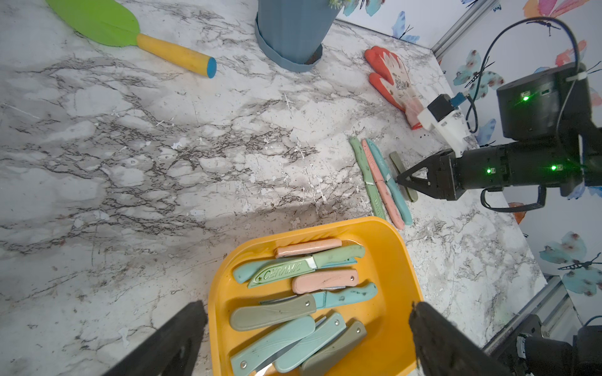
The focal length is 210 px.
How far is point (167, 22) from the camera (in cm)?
32.6
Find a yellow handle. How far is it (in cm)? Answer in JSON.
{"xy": [193, 60], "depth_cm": 28.9}
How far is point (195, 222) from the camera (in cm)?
25.1
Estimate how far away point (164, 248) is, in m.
0.23
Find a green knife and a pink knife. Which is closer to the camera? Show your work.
Green knife: pixel (285, 269), depth ≈ 25.8 cm
Pink knife: pixel (389, 204), depth ≈ 38.0 cm
Comparison: 25.8 < 38.0
Closer to the camera: green knife
